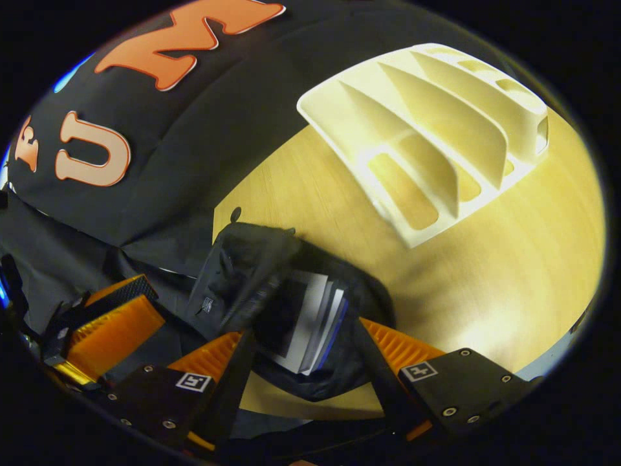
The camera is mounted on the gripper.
Going by depth from the camera, is the surface at (x=167, y=176) the nearer one relative to the surface at (x=213, y=304)? Answer yes or no. -> no
Of the surface at (x=196, y=215) and the surface at (x=380, y=133), which is a longer way from the camera? -> the surface at (x=196, y=215)
how far the surface at (x=380, y=133) from the surface at (x=196, y=215)
Measure in cm. No need to be exact. -> ~70 cm
